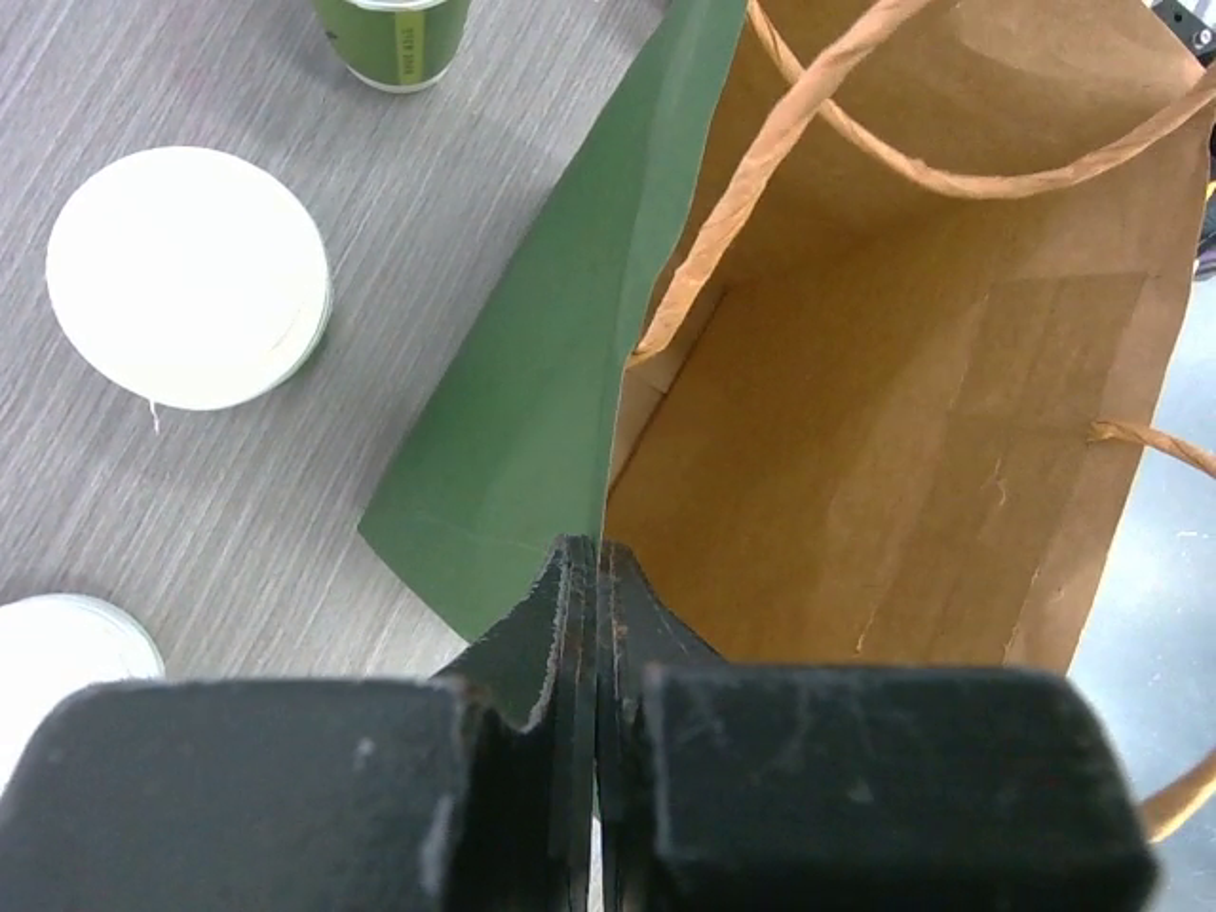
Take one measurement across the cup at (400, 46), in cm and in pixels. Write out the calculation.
True span ≈ 5.5 cm
Edge pixels: (333, 46), (456, 46)
Span in the image = 456 - 333 = 123 px
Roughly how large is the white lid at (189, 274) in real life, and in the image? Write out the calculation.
True span ≈ 8.9 cm
Edge pixels: (131, 391), (246, 161)
Span in the image = sqrt((246 - 131)^2 + (391 - 161)^2) = 257 px
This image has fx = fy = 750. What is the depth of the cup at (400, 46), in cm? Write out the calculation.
Depth = focal length * true span / span in the image = 750 * 5.5 / 123 = 33.5 cm
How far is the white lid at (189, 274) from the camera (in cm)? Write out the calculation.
Depth = focal length * true span / span in the image = 750 * 8.9 / 257 = 26.0 cm
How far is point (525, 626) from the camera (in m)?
0.096
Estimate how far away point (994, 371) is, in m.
0.200
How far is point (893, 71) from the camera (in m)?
0.217
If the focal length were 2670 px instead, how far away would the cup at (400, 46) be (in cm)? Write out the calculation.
Depth = focal length * true span / span in the image = 2670 * 5.5 / 123 = 119.4 cm
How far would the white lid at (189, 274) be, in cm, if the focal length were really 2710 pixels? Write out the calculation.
Depth = focal length * true span / span in the image = 2710 * 8.9 / 257 = 93.8 cm
